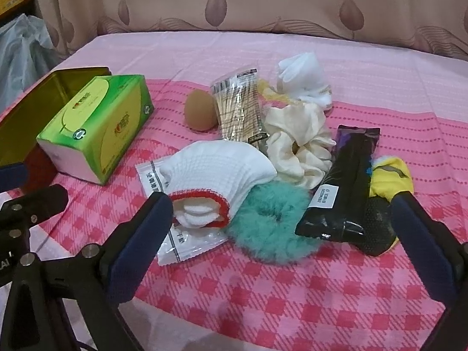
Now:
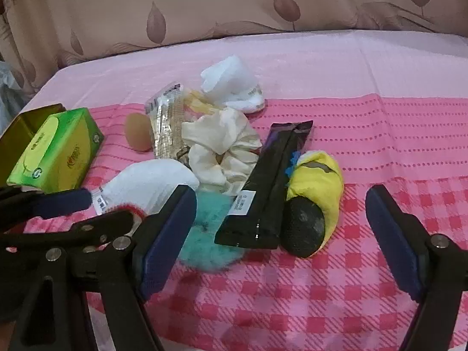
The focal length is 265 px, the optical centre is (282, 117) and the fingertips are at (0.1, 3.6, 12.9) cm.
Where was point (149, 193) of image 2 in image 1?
[224, 176]
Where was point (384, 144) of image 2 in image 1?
[442, 160]
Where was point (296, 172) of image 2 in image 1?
[375, 173]
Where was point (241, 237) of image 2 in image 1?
[324, 230]
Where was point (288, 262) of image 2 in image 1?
[357, 259]
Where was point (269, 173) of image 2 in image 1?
[350, 171]
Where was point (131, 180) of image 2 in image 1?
[199, 159]
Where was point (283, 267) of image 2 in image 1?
[352, 264]
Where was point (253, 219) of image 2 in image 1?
[337, 214]
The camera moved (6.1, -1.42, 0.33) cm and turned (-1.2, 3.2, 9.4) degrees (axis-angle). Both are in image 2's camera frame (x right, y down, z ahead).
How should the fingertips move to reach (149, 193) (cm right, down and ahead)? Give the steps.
Same point in image 1: (224, 176)
Lens distortion: too large to triangulate
Depth ≈ 18.0 cm
Right of the camera ≈ -10.3 cm
Down from the camera ≈ 5.8 cm
From the fingertips = (right, down, depth) − fingertips = (-10.3, 5.8, 18.0) − (0.1, 3.6, 12.9) = (-10.4, 2.2, 5.1) cm
Between the fingers? no
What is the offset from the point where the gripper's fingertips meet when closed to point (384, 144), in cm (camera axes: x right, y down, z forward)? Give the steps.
Same point in image 1: (442, 160)
Lens distortion: too large to triangulate
Depth ≈ 25.4 cm
Right of the camera ≈ 10.4 cm
Down from the camera ≈ 2.7 cm
From the fingertips = (right, down, depth) − fingertips = (10.4, 2.7, 25.4) − (0.1, 3.6, 12.9) = (10.3, -0.9, 12.5) cm
Between the fingers? no
